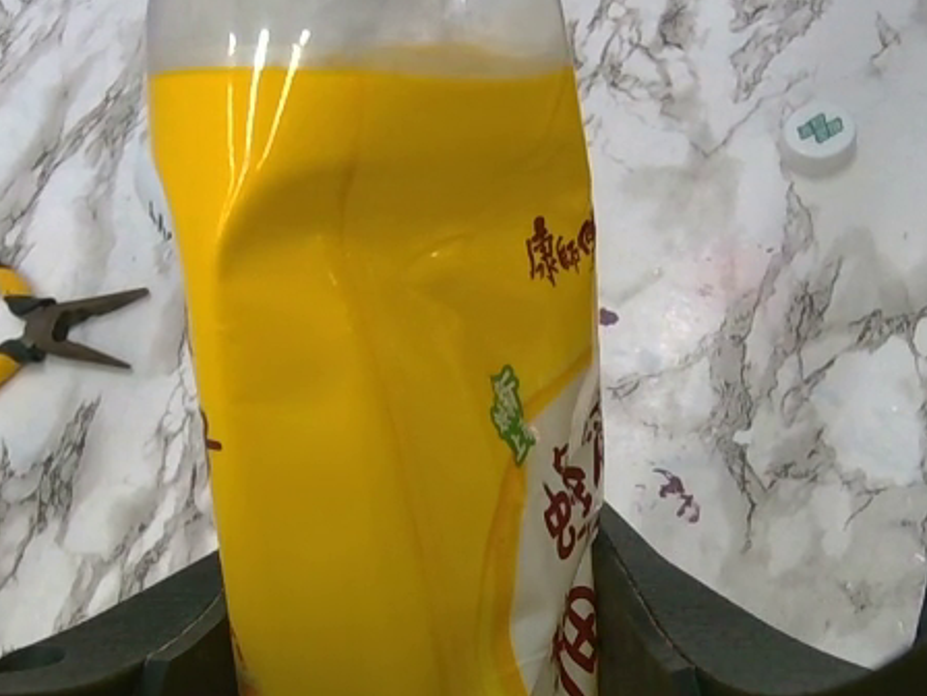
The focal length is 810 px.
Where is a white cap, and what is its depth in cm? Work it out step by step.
Location: (816, 133)
Edge pixels: (783, 137), (855, 137)
Size in the image = 855 − 783 = 72 px
Physical size ≈ 2.9 cm
Distance from the camera = focal length × physical size / size in the image = 810 × 2.9 / 72 = 32.6 cm
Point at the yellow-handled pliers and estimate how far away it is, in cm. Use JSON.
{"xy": [48, 315], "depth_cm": 42.3}
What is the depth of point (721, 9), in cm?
39.1
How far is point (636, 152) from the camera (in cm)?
37.5
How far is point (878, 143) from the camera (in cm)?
34.4
